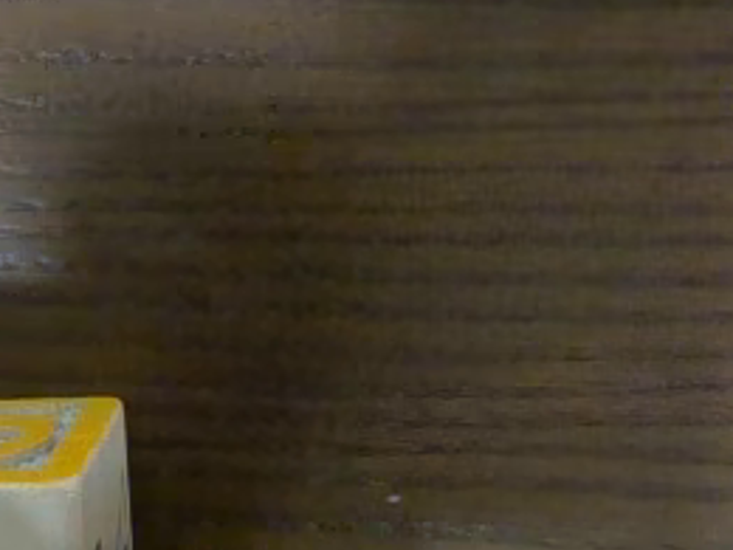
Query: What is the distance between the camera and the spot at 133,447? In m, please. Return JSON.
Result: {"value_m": 0.096}
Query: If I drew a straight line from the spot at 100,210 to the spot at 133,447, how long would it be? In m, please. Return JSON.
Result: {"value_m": 0.026}
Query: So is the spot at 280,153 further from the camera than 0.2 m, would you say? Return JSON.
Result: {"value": false}
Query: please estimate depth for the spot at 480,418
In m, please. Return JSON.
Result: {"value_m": 0.101}
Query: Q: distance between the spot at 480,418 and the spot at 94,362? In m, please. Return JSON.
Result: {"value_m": 0.041}
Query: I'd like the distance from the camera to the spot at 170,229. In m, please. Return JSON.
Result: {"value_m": 0.094}
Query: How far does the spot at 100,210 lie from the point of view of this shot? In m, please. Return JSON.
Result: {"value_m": 0.093}
